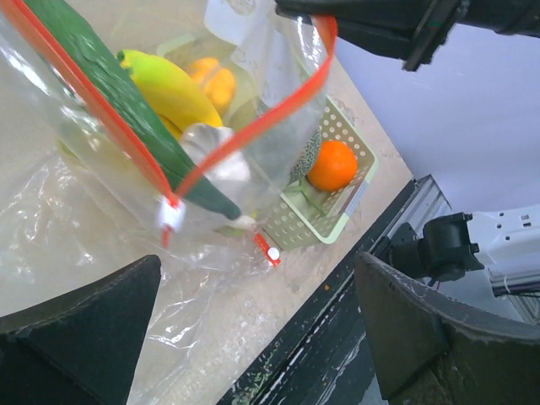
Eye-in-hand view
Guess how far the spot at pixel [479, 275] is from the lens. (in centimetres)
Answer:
73.6 centimetres
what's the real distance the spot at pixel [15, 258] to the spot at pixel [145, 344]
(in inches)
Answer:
5.4 inches
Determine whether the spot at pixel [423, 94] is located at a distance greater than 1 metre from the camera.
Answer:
No
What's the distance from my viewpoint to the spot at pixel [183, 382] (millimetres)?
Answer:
325 millimetres
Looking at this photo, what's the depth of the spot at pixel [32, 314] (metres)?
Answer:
0.081 metres
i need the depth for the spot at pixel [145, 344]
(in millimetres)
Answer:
316 millimetres
